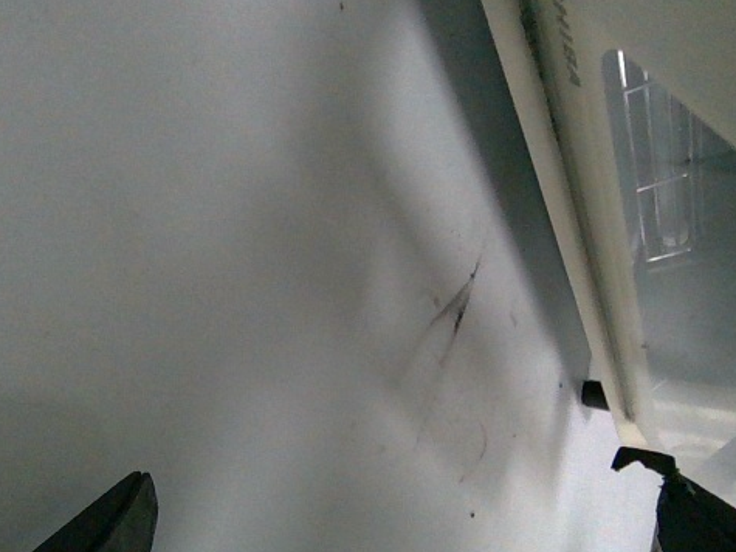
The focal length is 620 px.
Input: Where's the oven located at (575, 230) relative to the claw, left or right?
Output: right
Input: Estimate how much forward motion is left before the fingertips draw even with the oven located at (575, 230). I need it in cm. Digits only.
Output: 11.1
